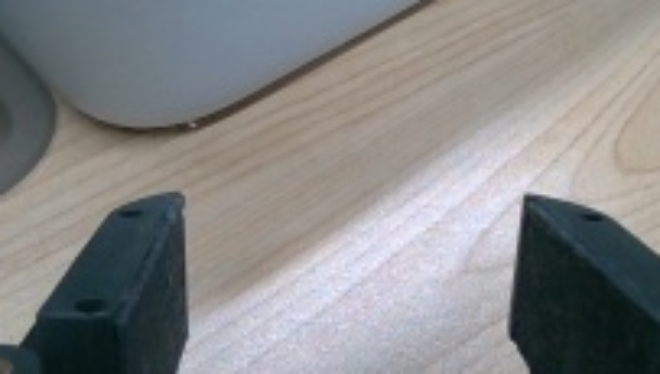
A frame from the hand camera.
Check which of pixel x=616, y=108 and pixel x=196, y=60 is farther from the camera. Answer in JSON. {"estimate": "pixel x=616, y=108"}
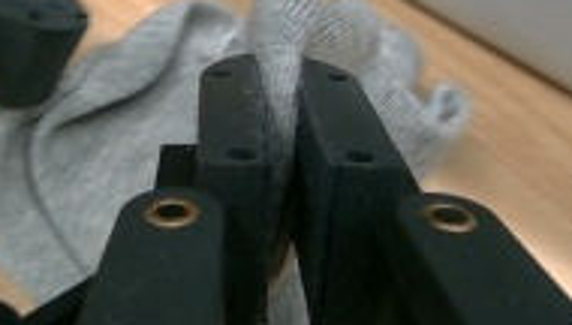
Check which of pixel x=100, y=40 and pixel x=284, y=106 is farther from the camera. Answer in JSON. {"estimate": "pixel x=100, y=40"}
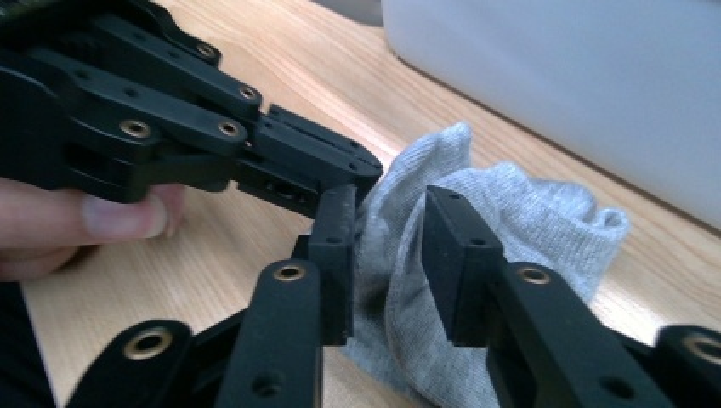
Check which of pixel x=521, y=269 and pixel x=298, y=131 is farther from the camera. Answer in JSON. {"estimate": "pixel x=298, y=131"}
